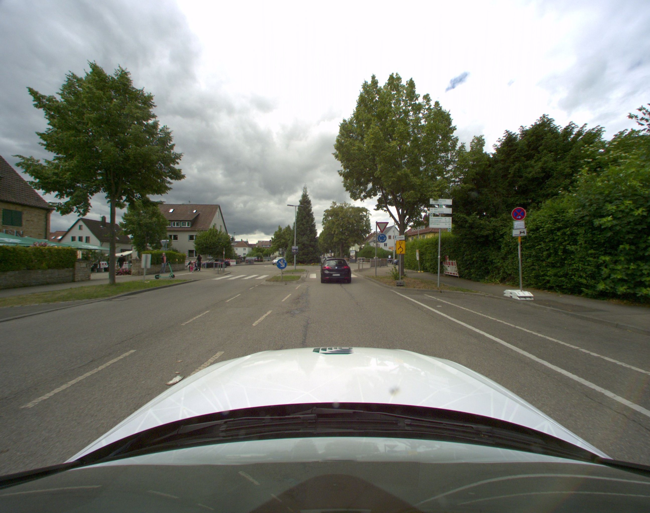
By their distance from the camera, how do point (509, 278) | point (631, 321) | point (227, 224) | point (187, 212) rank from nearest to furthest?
point (631, 321), point (509, 278), point (187, 212), point (227, 224)

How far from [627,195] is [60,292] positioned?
64.8ft

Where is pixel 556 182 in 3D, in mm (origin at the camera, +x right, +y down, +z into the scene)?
(10120, -3203, 10868)

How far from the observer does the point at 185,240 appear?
4769 cm

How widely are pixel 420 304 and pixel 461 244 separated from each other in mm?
8438

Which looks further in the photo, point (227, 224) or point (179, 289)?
point (227, 224)

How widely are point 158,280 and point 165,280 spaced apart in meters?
0.36

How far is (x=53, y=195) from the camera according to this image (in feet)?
36.6

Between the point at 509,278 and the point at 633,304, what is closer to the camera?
the point at 633,304

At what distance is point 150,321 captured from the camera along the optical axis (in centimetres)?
593

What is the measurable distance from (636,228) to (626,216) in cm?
41

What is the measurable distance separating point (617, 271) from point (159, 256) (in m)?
27.8

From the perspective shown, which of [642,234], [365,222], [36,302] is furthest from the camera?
[365,222]

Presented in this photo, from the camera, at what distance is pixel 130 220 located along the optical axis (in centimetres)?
3926

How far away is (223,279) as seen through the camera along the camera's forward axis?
16470 millimetres

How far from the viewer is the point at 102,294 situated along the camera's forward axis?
10.0m

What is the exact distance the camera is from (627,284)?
6453 mm

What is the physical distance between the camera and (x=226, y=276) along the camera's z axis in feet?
62.3

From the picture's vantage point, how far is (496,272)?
1214 centimetres

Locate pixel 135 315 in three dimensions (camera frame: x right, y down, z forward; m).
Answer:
(-5.25, 1.61, 6.58)

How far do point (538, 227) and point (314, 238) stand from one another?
1197 inches

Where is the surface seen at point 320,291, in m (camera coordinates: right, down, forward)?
(-0.40, 1.55, 10.45)

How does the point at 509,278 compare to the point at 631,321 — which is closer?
the point at 631,321
